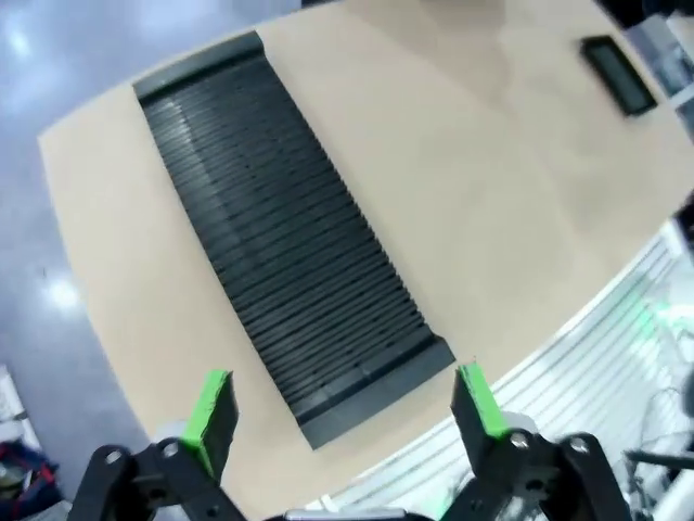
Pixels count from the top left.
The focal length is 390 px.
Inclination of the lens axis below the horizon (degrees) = 75
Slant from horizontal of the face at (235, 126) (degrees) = 1
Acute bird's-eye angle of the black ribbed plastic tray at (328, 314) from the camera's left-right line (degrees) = 60
